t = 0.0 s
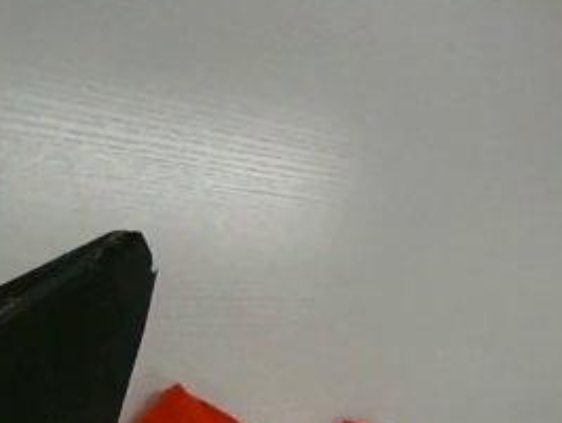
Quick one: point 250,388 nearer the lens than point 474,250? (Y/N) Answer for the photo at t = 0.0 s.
Y
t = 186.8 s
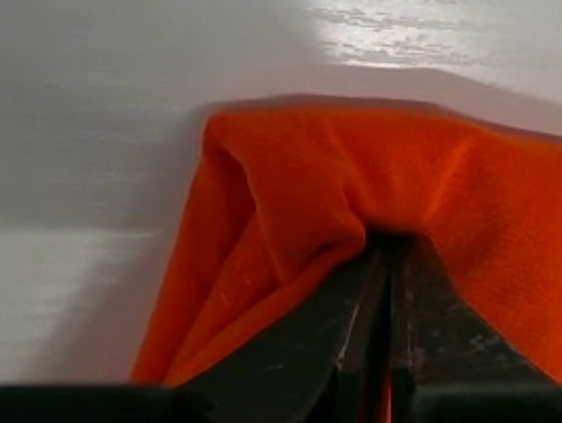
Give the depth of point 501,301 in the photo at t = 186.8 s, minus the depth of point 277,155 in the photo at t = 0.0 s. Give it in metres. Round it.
-0.37 meters
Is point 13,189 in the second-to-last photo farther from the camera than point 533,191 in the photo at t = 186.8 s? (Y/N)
Y
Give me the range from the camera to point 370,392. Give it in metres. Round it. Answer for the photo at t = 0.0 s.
0.53 meters
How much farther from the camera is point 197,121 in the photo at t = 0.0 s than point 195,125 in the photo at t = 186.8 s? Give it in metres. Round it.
0.37 meters
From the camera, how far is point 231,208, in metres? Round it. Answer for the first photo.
0.50 meters
